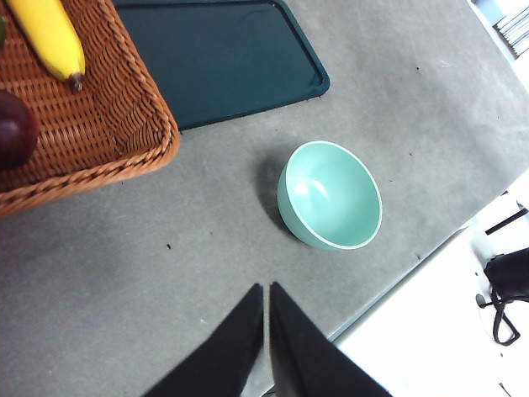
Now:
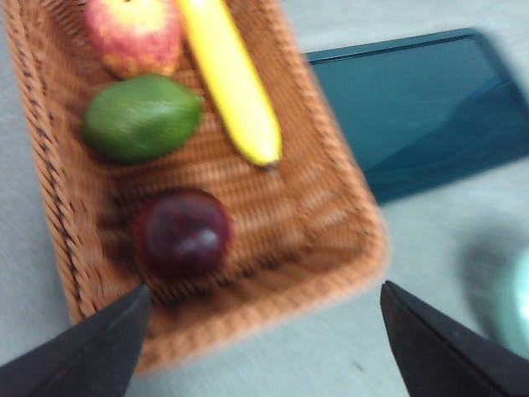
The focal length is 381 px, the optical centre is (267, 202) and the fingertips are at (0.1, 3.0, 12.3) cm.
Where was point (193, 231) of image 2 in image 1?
out of view
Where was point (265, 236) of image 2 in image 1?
[77, 146]
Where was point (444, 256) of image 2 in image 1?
[241, 166]
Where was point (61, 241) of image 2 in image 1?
out of view
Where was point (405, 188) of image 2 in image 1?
[213, 116]
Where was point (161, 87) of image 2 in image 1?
out of view
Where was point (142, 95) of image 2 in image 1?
out of view
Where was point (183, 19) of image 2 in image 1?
out of view
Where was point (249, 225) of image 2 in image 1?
[60, 136]
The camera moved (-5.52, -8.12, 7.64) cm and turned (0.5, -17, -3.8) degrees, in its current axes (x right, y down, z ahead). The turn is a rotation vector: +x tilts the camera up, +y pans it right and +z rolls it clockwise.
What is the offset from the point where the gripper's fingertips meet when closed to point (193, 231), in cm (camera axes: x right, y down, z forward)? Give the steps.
Match in image 1: out of view, so can't triangulate
Estimated depth ~ 22.9 cm
Right of the camera = (x - centre x) * depth / focal length = (193 - 267) * 22.9 / 381 = -4.4 cm
Down from the camera = (y - centre y) * depth / focal length = (231 - 202) * 22.9 / 381 = 1.7 cm
Offset = (right, down, depth) - fingertips = (-4.4, 1.7, 22.9) - (0.1, 3.0, 12.3) = (-4.5, -1.3, 10.6) cm
If I closed now, would that point be between the fingertips? no
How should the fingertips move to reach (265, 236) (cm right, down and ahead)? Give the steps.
Match in image 1: (77, 146)
Lens distortion: small
Without the rotation = (77, 146) rotated by (-0.5, 17, 3.8) degrees = (207, 147)
Parallax in y = 147 - 236 = -89 px
Pixels from centre = 147 - 202 = -55 px
Depth = (focal length * move down - pixels from centre * move ahead) / parallax = (381 * (-8.12) - (-55) * 7.64) / (-89) = (-3093.72 - (-420.2)) / (-89) = -2673.52 / (-89) = 30.0 cm
Right of the camera = (x - centre x) * depth / focal length = (265 - 267) * 30.0 / 381 = -0.2 cm
Down from the camera = (y - centre y) * depth / focal length = (236 - 202) * 30.0 / 381 = 2.7 cm
Offset = (right, down, depth) - fingertips = (-0.2, 2.7, 30.0) - (0.1, 3.0, 12.3) = (-0.3, -0.3, 17.7) cm
If I closed now, would that point be between the fingertips? no
